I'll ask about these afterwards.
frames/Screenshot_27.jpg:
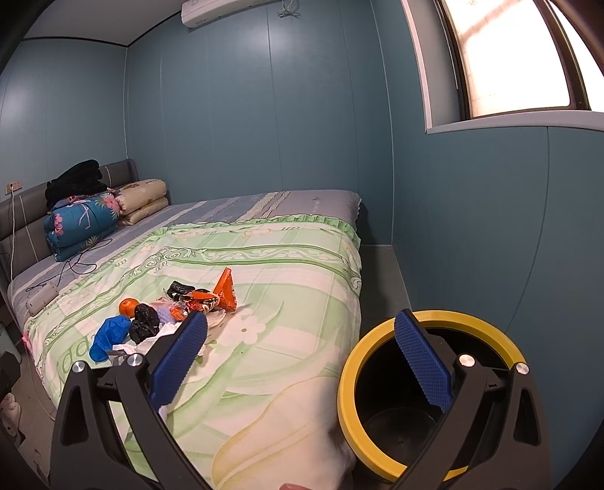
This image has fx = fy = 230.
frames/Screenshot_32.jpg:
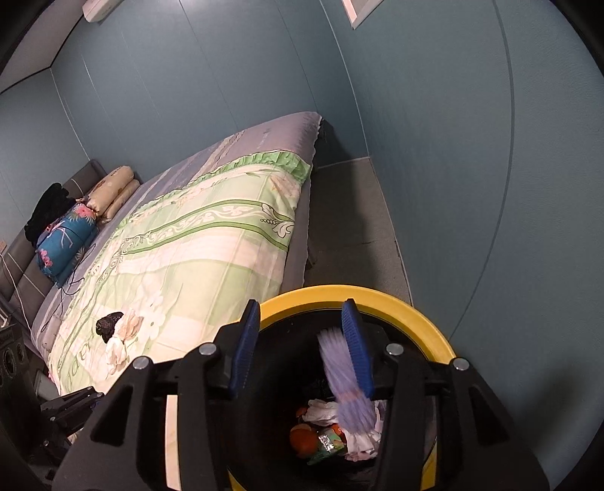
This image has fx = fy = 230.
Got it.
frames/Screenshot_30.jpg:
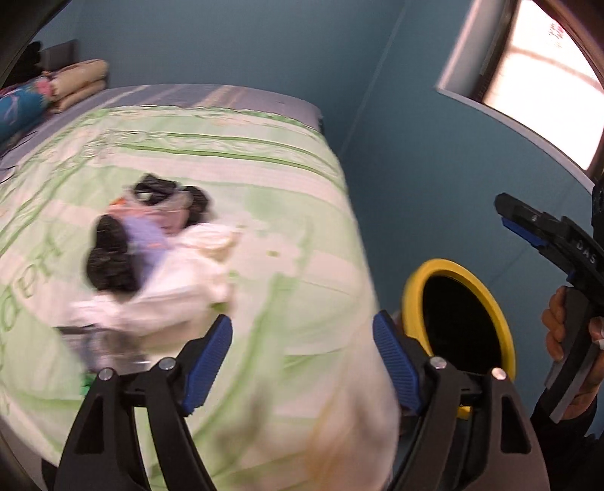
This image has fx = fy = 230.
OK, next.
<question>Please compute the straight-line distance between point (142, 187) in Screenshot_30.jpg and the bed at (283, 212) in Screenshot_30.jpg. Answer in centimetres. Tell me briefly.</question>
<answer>Roughly 20.8 centimetres in a straight line.</answer>
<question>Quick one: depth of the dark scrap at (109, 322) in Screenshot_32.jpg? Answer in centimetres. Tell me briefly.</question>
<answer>Estimated at 33.7 centimetres.</answer>
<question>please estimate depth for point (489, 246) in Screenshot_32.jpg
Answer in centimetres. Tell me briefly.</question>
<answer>Looks like 18.3 centimetres.</answer>
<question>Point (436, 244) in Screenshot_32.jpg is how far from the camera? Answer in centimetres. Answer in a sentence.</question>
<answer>It's roughly 38.6 centimetres from the lens.</answer>
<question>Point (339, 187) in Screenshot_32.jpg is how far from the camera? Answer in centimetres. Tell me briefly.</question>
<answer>About 141.7 centimetres from the camera.</answer>
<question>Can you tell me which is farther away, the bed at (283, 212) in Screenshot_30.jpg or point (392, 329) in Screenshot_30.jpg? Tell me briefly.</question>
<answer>The bed at (283, 212) in Screenshot_30.jpg, I'd say.</answer>
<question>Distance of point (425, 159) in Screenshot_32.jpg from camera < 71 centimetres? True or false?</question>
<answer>True</answer>
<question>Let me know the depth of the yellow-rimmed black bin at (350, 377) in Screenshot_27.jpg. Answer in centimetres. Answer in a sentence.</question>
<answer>I'd estimate 24.0 centimetres.</answer>
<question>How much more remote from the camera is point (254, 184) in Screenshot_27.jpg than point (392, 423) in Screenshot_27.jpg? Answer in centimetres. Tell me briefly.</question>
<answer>About 157.2 centimetres.</answer>
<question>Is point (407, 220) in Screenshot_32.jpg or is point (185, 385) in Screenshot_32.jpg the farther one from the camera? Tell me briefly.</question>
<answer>Point (407, 220) in Screenshot_32.jpg, by depth.</answer>
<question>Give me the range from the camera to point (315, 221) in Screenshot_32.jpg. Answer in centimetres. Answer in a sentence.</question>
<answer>It's roughly 124.3 centimetres from the lens.</answer>
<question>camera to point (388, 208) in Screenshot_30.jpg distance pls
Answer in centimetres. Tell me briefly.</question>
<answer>About 92.9 centimetres.</answer>
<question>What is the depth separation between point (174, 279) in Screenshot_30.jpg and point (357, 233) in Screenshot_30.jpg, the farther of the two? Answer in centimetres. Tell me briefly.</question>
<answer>24.4 centimetres behind.</answer>
